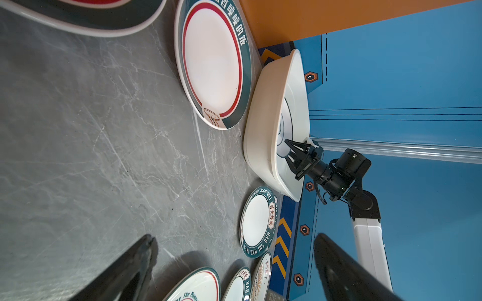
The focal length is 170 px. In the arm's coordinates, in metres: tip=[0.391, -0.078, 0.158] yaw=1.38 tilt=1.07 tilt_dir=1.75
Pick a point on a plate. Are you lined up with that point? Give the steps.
Plate: pixel (260, 211)
Spot straight below the gripper: (105, 192)
Offset right in the image ~ 0.378 m
Offset up in the image ~ -0.184 m
Image right, in the arm's axes = (cos(yaw), sin(yaw)) = (cos(1.38), sin(1.38)) = (0.190, 0.982)
Image up, in the arm's axes = (-sin(yaw), cos(yaw)) = (-0.982, 0.190)
Move = offset right * image right + offset up * image up = 0.378 * (0.190, 0.982) + (-0.184) * (-0.982, 0.190) = (0.253, 0.336) m
New position = tip + move = (0.391, -0.078) + (0.253, 0.336) = (0.644, 0.258) m
Distance to move = sqrt(0.253**2 + 0.336**2) = 0.421 m
Lined up (within 0.02 m)? 0.421 >= 0.02, so no
